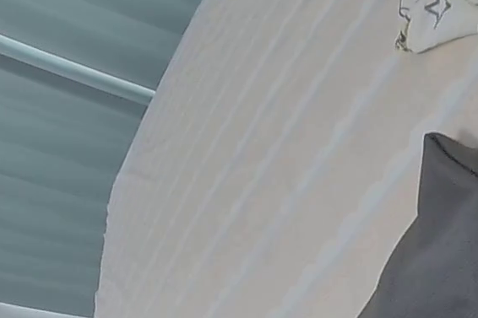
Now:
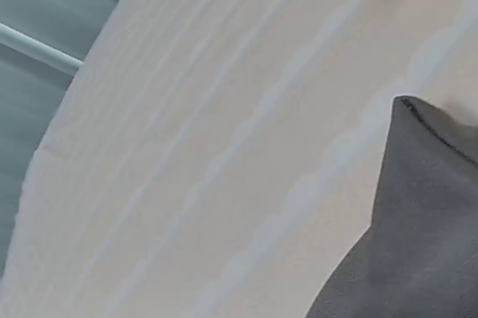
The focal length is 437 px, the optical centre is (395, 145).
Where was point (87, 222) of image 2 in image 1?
[189, 232]
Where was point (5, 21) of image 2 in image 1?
[75, 60]
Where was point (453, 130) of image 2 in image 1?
[462, 152]
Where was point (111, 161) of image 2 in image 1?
[206, 181]
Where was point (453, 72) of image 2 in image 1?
[465, 110]
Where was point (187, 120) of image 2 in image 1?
[274, 145]
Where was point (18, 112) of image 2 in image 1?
[93, 141]
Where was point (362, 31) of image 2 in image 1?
[404, 79]
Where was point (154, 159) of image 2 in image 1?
[248, 177]
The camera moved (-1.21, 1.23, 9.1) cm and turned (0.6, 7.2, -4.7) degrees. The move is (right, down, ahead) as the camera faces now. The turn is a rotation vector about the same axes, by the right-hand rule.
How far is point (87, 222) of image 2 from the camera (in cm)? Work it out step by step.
Match in image 1: (189, 232)
Lens distortion: too large to triangulate
Depth: about 42.8 cm
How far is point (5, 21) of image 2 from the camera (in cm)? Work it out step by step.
Match in image 1: (75, 60)
Lens distortion: too large to triangulate
Depth: about 106.4 cm
